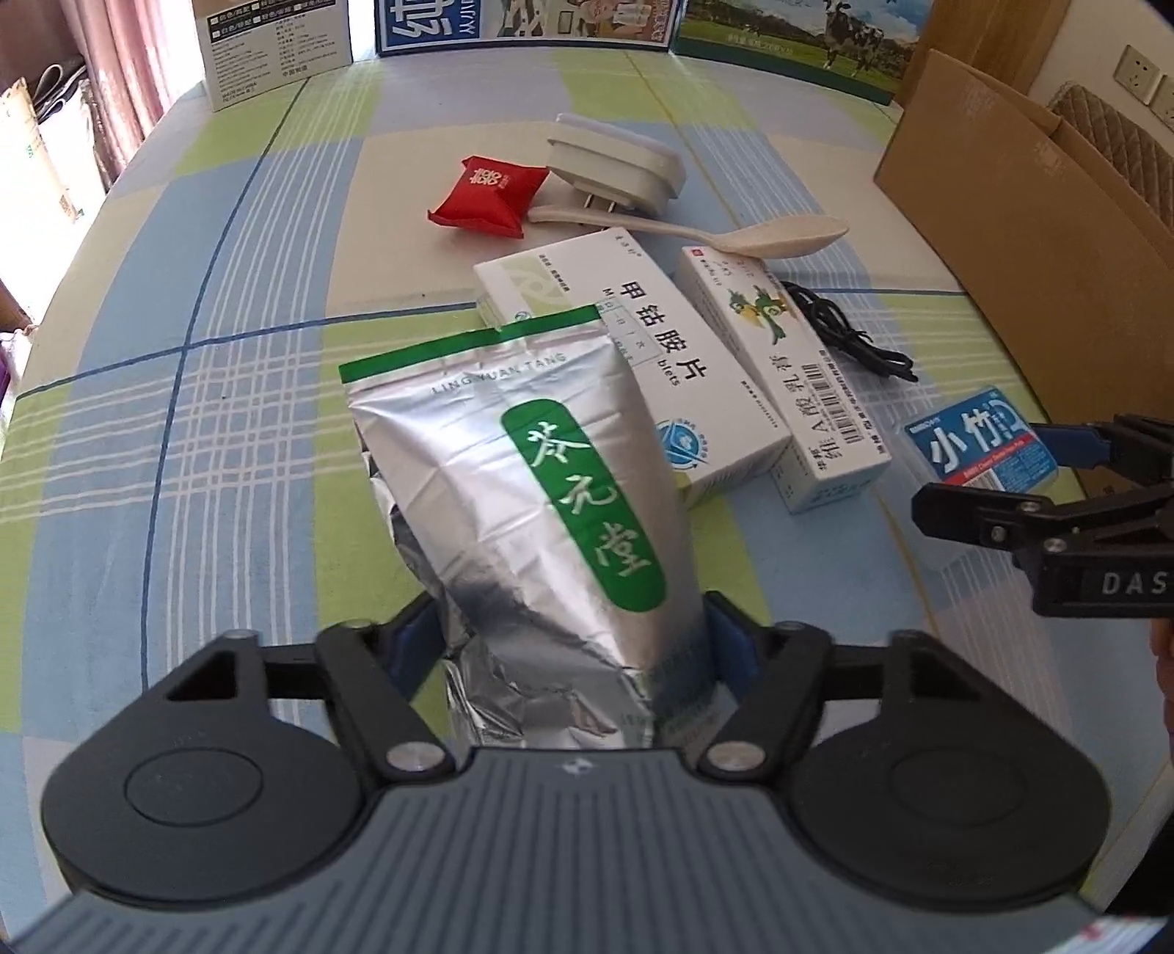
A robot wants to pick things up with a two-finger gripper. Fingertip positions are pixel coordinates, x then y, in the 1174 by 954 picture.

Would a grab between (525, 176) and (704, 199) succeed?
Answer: Yes

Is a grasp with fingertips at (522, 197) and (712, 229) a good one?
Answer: No

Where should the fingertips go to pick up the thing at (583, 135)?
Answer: [[523, 170], [699, 205]]

